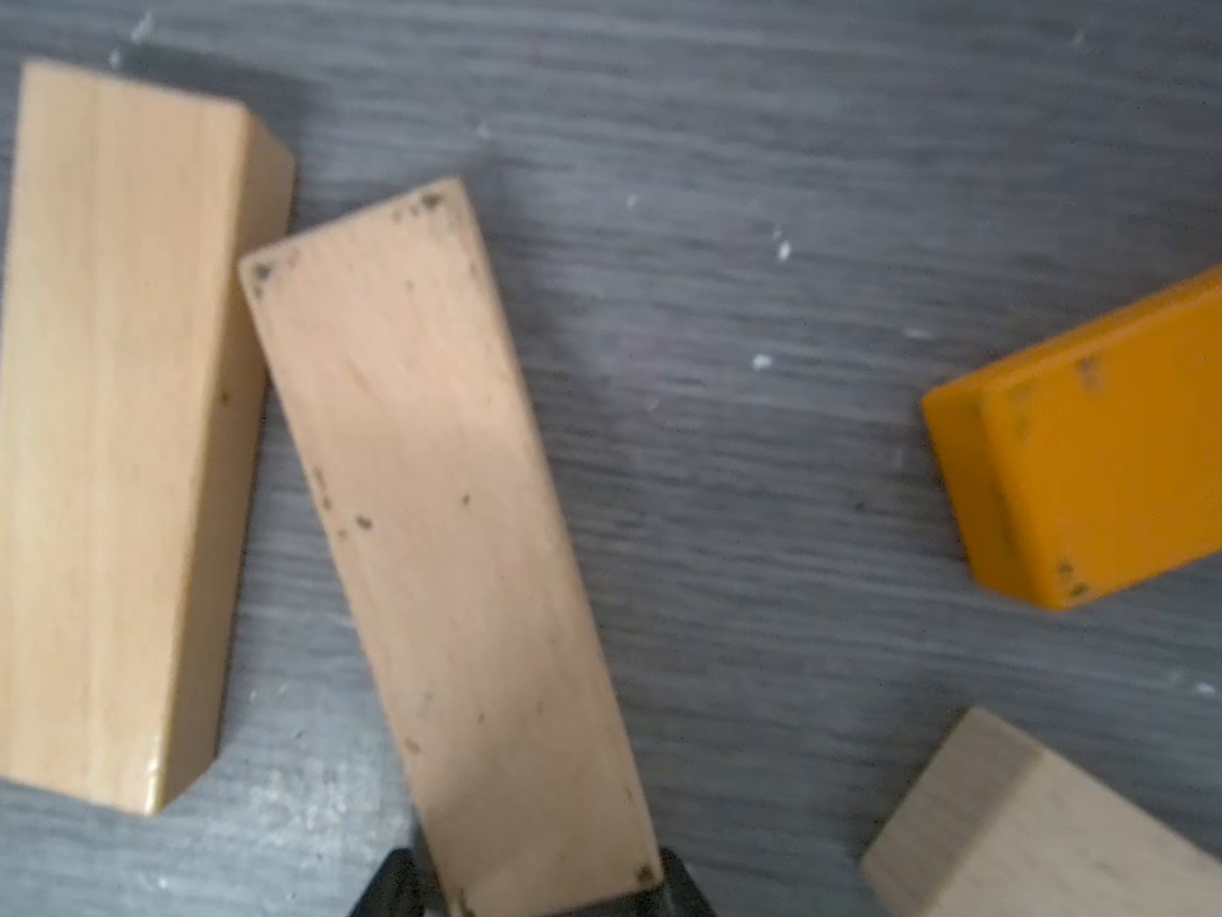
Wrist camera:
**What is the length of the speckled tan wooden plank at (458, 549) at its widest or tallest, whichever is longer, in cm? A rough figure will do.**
Somewhere around 9 centimeters.

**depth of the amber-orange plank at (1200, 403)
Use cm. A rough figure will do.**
Around 7 centimeters.

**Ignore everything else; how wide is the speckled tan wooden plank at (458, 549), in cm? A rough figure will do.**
3 centimeters or so.

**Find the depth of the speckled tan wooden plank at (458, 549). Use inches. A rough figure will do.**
Approximately 3 inches.

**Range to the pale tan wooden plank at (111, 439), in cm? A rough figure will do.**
Estimated at 8 centimeters.

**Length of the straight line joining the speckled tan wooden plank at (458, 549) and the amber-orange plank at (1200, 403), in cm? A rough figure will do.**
9 centimeters

